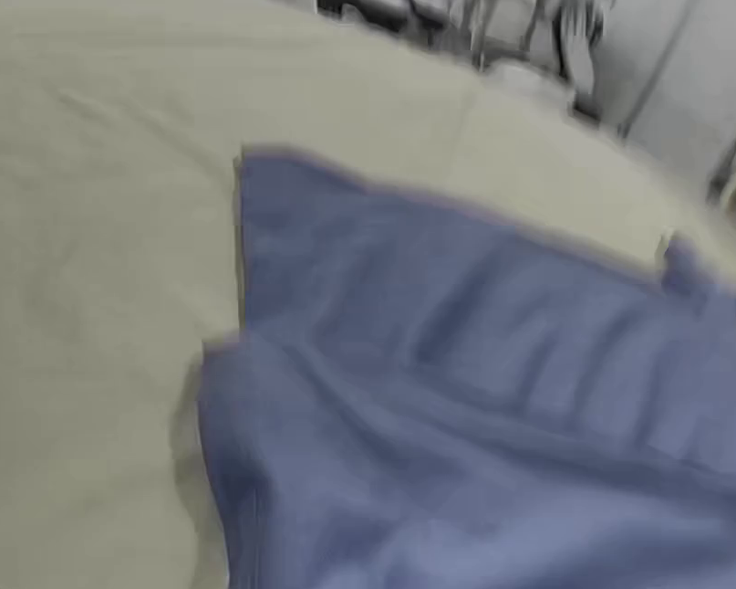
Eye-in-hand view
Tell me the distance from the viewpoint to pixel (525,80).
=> roughly 255.4 cm
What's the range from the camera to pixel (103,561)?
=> roughly 12.1 cm
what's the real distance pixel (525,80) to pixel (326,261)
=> roughly 269.2 cm
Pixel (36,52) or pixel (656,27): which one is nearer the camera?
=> pixel (36,52)
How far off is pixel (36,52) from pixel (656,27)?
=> roughly 423.1 cm
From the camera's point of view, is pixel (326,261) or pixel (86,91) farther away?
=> pixel (86,91)
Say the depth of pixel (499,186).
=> roughly 46.6 cm
